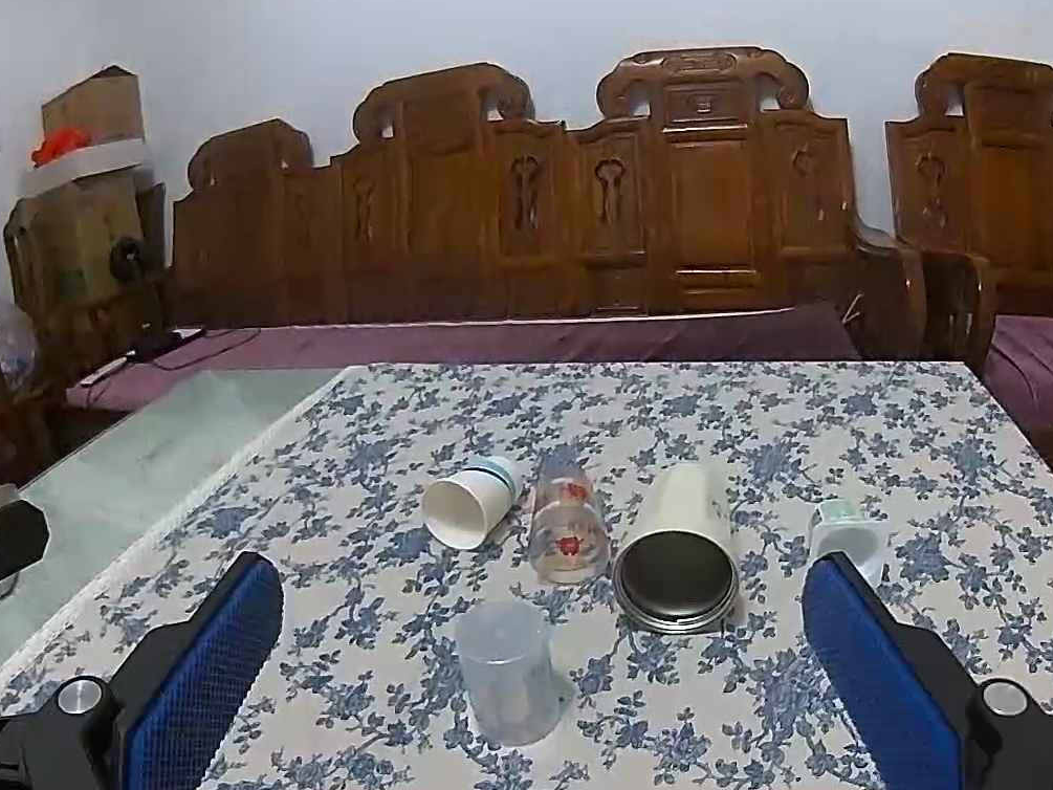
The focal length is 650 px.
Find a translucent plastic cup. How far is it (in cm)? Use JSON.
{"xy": [502, 637], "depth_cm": 35.9}
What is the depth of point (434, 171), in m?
1.680
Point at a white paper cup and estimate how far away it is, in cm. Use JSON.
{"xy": [473, 500], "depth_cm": 56.1}
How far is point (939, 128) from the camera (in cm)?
128.0
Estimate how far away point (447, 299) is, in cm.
171.9
